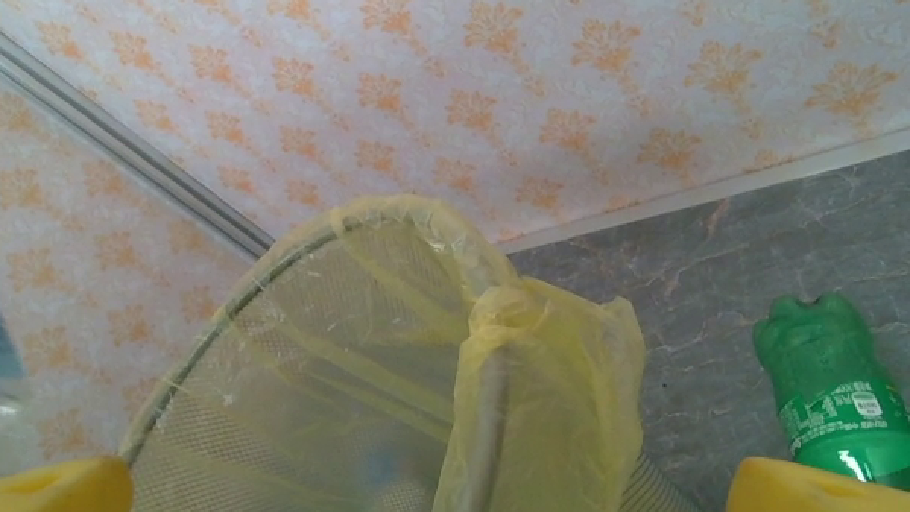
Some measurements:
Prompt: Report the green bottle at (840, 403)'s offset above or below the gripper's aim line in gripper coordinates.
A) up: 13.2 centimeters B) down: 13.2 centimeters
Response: B) down: 13.2 centimeters

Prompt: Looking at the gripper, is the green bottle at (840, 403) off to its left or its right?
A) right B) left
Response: A) right

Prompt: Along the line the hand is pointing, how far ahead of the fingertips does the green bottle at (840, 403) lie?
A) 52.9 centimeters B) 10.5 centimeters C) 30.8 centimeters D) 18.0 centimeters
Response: D) 18.0 centimeters

